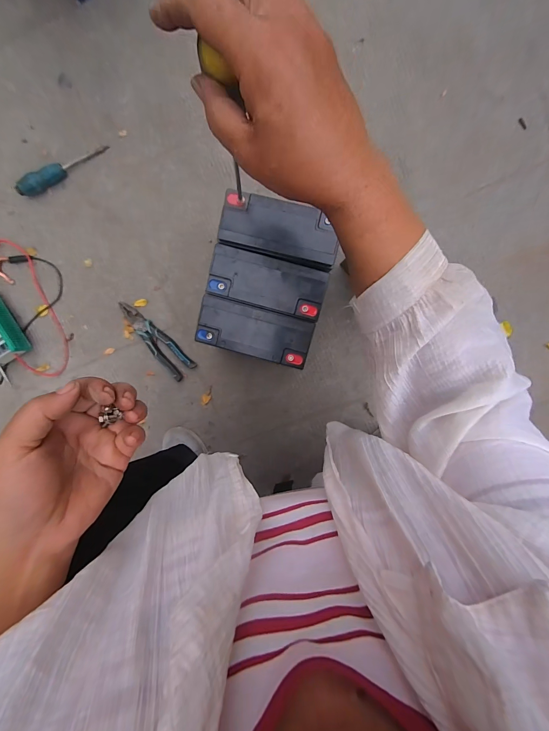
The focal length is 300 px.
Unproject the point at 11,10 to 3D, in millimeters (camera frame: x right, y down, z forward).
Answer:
(-484, -653, 555)

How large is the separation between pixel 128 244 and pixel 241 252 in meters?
0.29

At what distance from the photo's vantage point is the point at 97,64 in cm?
57.0

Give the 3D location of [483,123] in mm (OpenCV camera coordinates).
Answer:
(377, -437, 545)

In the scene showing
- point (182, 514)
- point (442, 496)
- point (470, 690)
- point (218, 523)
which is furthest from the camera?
point (182, 514)

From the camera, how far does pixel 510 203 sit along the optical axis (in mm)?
580

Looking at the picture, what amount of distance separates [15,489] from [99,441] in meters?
0.06

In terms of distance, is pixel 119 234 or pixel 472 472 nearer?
pixel 472 472

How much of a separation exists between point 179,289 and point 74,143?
337 mm

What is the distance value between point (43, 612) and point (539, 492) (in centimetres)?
31.8

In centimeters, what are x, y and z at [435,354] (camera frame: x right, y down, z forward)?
(12.3, -0.8, 23.2)

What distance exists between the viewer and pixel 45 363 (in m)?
0.66

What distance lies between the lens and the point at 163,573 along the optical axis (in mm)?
225

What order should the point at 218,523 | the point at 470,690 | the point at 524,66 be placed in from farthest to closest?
the point at 524,66
the point at 218,523
the point at 470,690

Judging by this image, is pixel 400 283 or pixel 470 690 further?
pixel 400 283

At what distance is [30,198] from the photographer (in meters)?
0.59

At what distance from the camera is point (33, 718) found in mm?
155

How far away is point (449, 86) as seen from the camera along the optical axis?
0.55 metres

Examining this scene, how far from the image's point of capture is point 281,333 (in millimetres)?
459

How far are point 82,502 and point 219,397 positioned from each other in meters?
0.44

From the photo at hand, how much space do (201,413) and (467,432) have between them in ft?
1.76

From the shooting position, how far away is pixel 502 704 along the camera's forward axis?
4.70 inches
